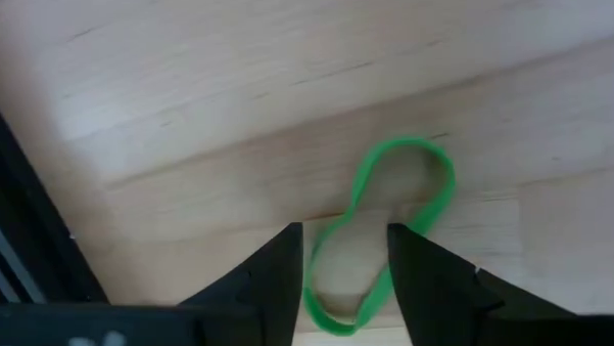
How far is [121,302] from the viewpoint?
0.421 ft

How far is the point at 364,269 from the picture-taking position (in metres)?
0.10

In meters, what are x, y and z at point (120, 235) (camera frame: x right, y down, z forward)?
(-0.065, 0.022, 0.114)

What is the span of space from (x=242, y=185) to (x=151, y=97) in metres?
0.04

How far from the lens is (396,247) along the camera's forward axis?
9.1 cm

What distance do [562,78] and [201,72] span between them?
3.30 inches

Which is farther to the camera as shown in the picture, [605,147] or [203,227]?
[203,227]

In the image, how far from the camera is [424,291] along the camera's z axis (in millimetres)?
78

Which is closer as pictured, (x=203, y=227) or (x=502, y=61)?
(x=502, y=61)

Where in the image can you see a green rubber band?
(379,233)

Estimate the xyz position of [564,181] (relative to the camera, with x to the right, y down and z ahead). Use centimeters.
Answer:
(6.1, 0.2, 7.8)

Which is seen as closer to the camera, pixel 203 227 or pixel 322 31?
pixel 322 31

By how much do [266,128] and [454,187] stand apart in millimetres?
51

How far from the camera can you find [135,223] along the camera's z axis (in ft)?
0.36

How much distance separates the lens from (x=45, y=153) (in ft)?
0.35

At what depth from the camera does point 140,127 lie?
96mm

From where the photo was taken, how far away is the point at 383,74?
78 millimetres
